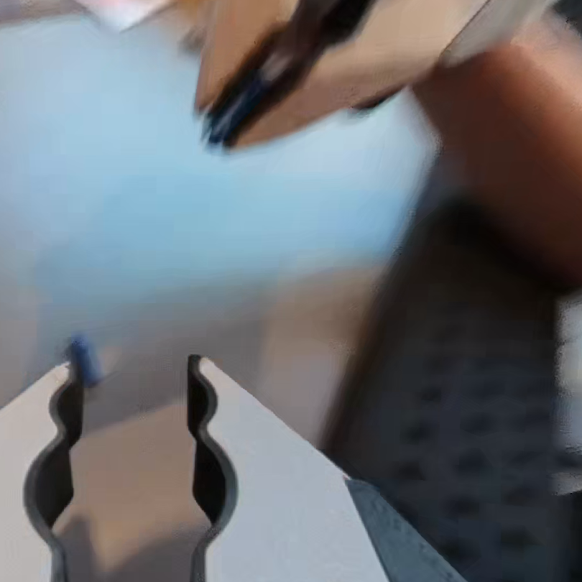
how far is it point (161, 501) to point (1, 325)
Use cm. 10
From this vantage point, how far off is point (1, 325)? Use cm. 22
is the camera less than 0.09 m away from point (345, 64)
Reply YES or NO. NO.
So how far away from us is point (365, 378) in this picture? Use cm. 27
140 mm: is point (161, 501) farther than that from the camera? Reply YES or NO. YES.
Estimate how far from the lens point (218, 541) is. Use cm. 8
